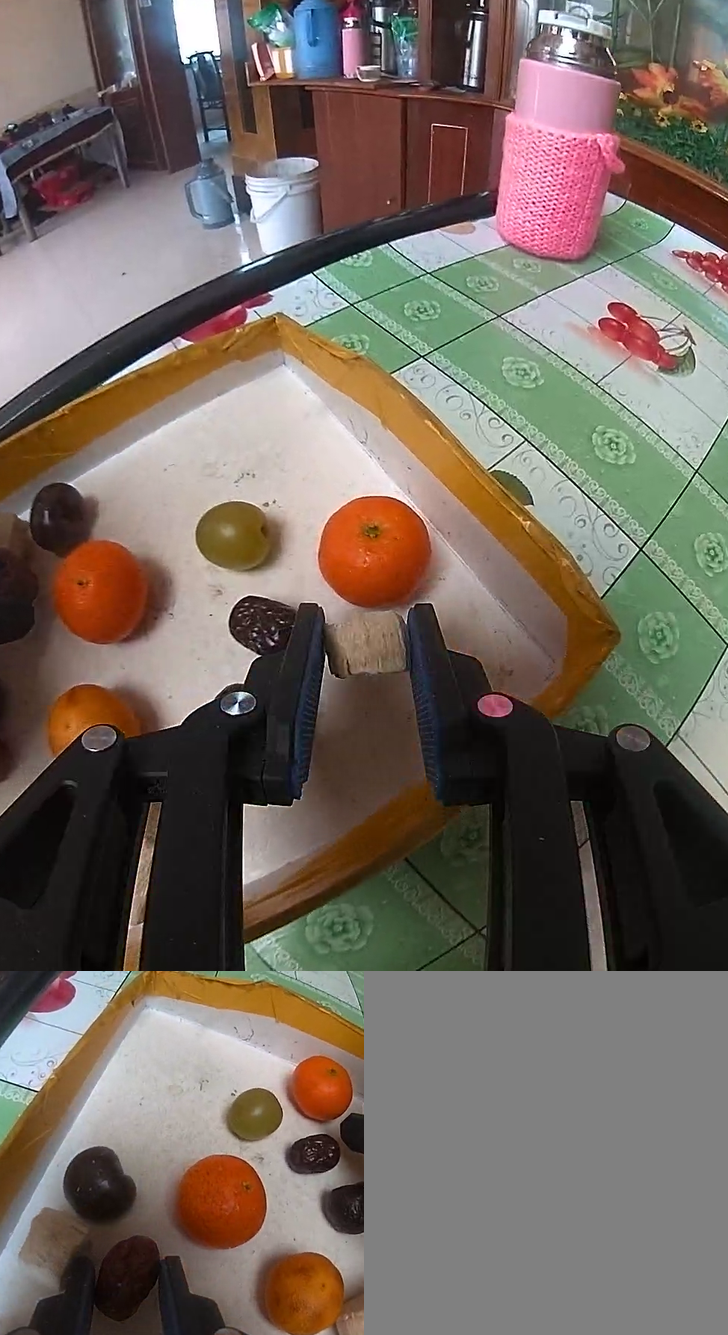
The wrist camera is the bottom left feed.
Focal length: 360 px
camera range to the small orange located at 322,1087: 17.3 centimetres.
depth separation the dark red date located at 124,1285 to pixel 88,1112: 5.0 centimetres.
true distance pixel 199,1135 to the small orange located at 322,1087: 6.9 centimetres.
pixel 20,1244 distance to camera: 12.3 centimetres.
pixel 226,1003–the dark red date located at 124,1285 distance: 15.7 centimetres.
